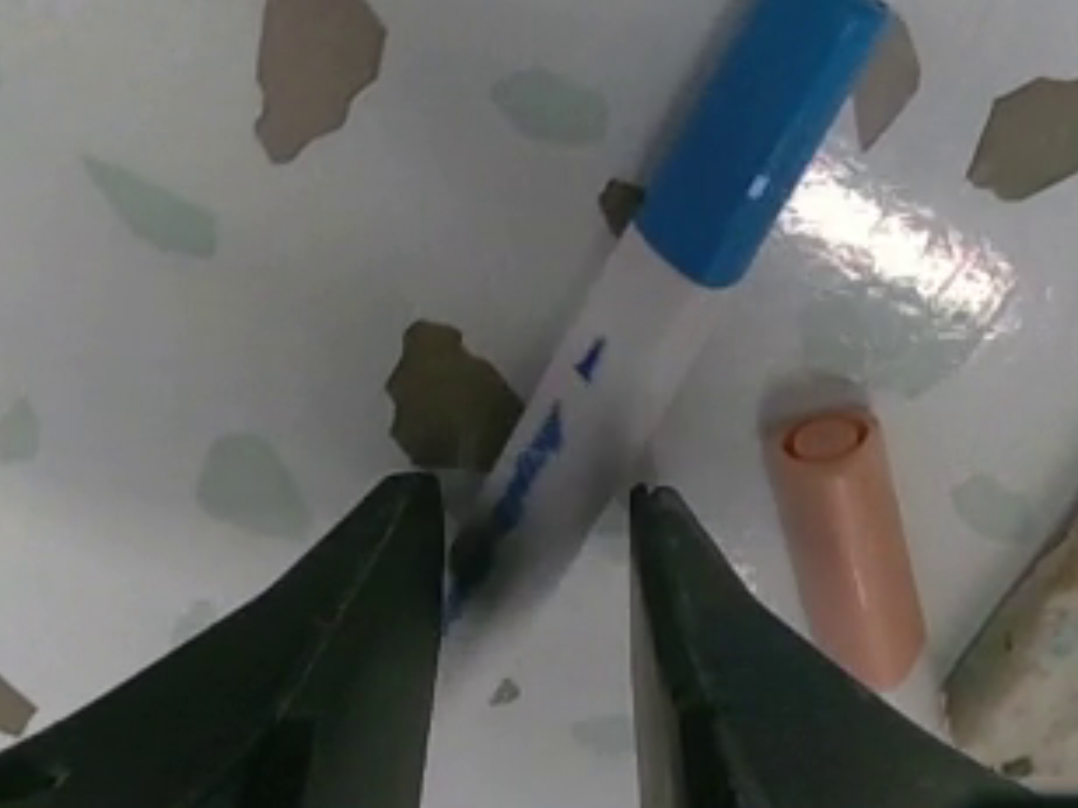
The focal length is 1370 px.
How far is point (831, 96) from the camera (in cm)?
12.6
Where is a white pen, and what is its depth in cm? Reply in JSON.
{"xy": [771, 99], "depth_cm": 12.6}
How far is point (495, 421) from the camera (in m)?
0.149
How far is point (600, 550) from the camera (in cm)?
15.7
